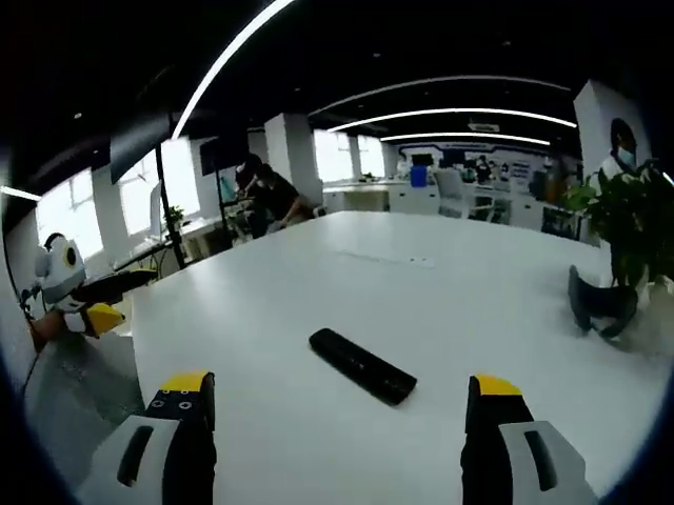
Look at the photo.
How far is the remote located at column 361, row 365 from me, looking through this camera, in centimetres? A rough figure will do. 23 cm.
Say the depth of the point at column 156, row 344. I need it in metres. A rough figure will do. 0.29 m.
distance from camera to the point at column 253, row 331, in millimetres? 328 mm.
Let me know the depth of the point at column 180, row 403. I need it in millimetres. 61 mm.
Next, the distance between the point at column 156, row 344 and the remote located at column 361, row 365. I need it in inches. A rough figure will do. 15 in.
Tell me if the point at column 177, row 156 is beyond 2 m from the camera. Yes.
